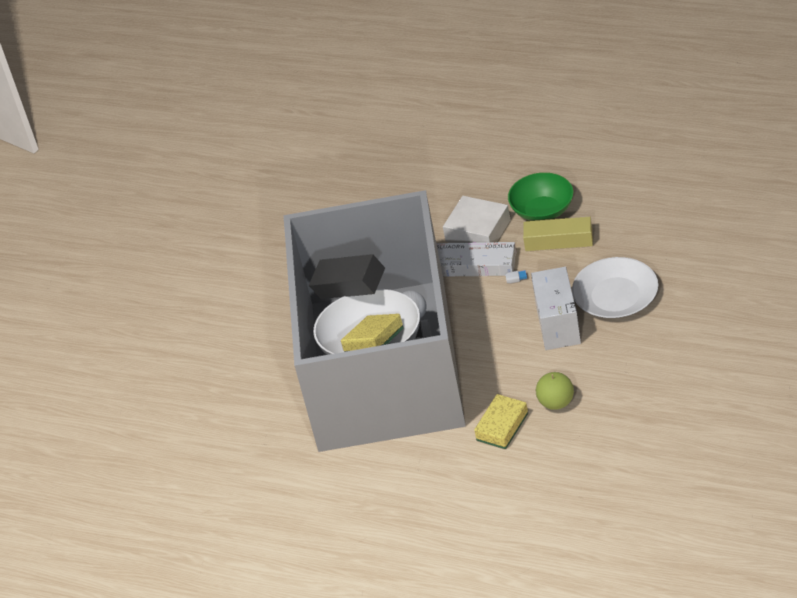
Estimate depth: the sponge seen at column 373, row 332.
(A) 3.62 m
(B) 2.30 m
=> (A) 3.62 m
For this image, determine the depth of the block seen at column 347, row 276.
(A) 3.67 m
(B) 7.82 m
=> (A) 3.67 m
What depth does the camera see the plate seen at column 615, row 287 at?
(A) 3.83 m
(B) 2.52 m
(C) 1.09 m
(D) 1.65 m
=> (A) 3.83 m
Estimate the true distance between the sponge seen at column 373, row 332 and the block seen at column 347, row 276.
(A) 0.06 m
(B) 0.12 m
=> (B) 0.12 m
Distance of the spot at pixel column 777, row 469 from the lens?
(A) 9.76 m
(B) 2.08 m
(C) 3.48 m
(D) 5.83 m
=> (C) 3.48 m
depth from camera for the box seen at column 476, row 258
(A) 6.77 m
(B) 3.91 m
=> (B) 3.91 m
